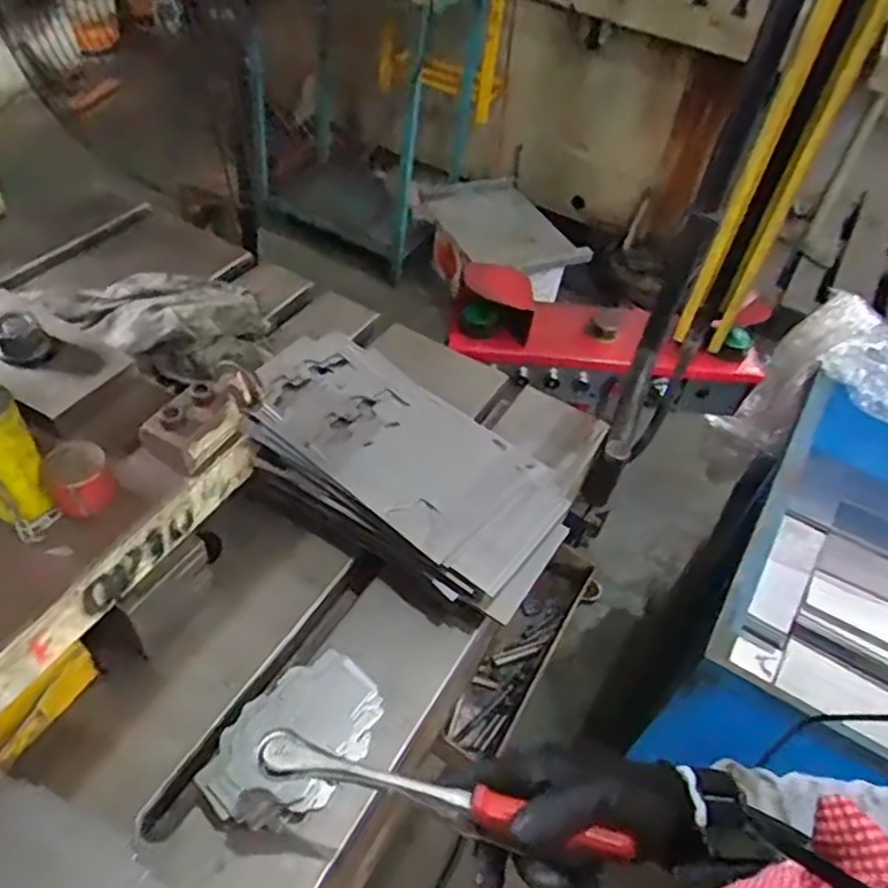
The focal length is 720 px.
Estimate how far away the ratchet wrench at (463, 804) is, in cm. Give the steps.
Edges: (259, 742), (631, 861)
Actual size across the view ~ 22.4 cm
Apparent size = sqrt((631 - 259)**2 + (861 - 742)**2) = 391 px
Distance from the camera = focal length * actual size / apparent size = 720 * 22.4 / 391 = 41.2 cm
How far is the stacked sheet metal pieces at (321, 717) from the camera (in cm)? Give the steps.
Edges: (358, 667), (222, 821)
Actual size across the view ~ 14.8 cm
Apparent size = sqrt((358 - 222)**2 + (821 - 667)**2) = 205 px
Distance from the camera = focal length * actual size / apparent size = 720 * 14.8 / 205 = 52.0 cm
